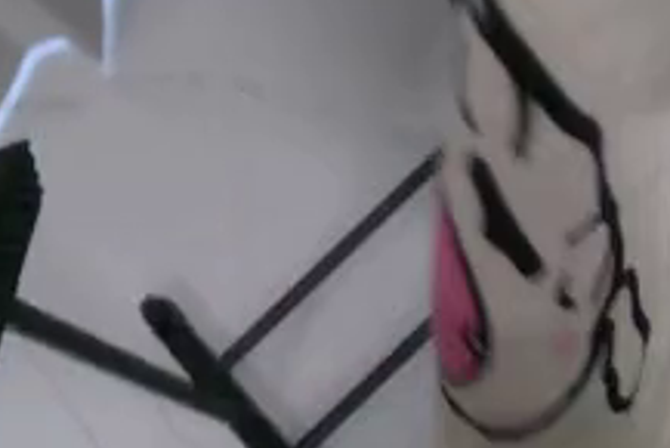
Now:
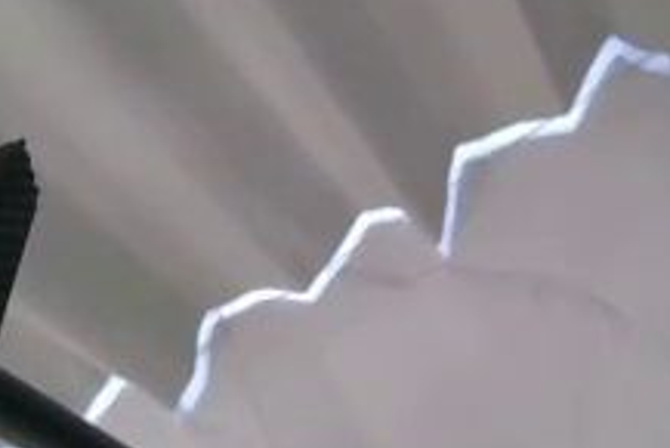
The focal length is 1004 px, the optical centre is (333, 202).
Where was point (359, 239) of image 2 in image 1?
[30, 72]
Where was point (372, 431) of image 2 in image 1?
[64, 236]
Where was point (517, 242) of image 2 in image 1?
[170, 47]
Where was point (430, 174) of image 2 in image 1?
[86, 4]
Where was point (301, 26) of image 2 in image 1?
out of view
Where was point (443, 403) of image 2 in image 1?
[123, 197]
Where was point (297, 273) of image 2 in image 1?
out of view
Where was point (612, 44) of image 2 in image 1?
out of view
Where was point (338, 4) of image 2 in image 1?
out of view
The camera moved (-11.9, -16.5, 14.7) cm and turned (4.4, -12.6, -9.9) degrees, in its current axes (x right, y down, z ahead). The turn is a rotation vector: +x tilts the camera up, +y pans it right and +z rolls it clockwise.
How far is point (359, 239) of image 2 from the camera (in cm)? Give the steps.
Same point in image 1: (30, 72)
Lens distortion: small
Without the rotation = (30, 72) rotated by (-4.4, 12.6, 9.9) degrees = (279, 124)
Disparity in y = 124 − 239 = -115 px
Pixels from centre = 124 − 202 = -78 px
Depth = (focal length × move down − pixels from centre × move ahead) ÷ disparity = (1004 × (-16.5) − (-78) × 14.7) ÷ (-115) = (-16566 − (-1146.6)) ÷ (-115) = -15419.4 ÷ (-115) = 134.1 cm
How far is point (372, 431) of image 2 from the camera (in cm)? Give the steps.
Same point in image 1: (64, 236)
Lens distortion: small
Without the rotation = (64, 236) rotated by (-4.4, 12.6, 9.9) degrees = (281, 284)
Disparity in y = 284 − 431 = -147 px
Pixels from centre = 284 − 202 = 82 px
Depth = (focal length × move down − pixels from centre × move ahead) ÷ disparity = (1004 × (-16.5) − 82 × 14.7) ÷ (-147) = (-16566 − 1205.4) ÷ (-147) = -17771.4 ÷ (-147) = 120.9 cm
